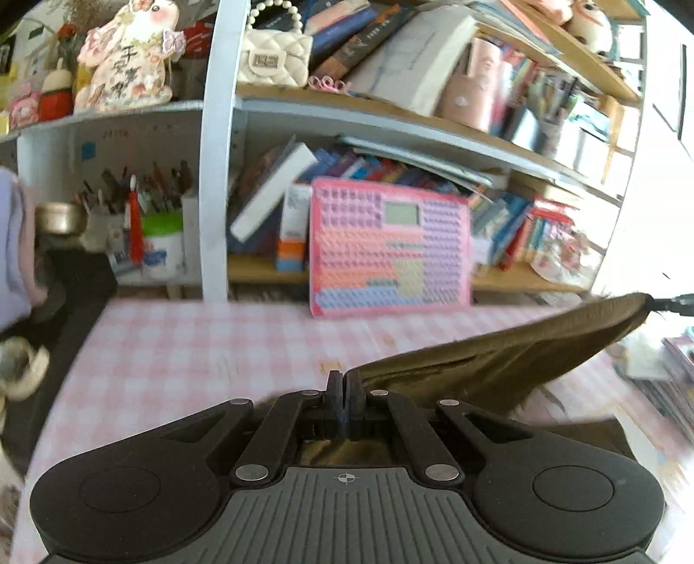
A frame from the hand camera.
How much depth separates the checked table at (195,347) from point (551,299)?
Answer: 327 mm
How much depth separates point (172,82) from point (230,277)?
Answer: 162 mm
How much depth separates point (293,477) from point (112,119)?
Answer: 436 mm
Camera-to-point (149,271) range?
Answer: 482 mm
